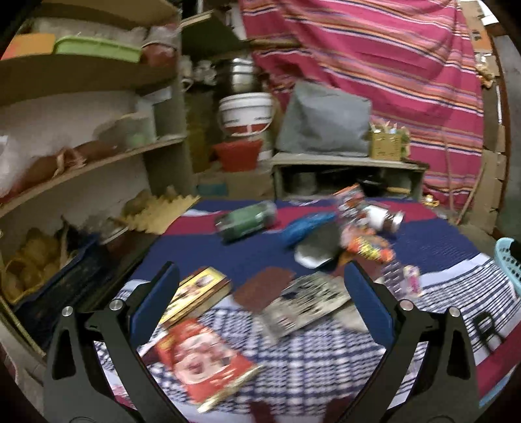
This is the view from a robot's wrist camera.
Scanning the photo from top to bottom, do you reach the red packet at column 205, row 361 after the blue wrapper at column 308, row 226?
yes
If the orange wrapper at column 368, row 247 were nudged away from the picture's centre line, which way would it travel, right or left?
right
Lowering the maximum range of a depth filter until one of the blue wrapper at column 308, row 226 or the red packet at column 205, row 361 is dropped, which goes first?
the blue wrapper
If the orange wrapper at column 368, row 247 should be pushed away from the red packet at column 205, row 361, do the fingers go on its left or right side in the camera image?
left
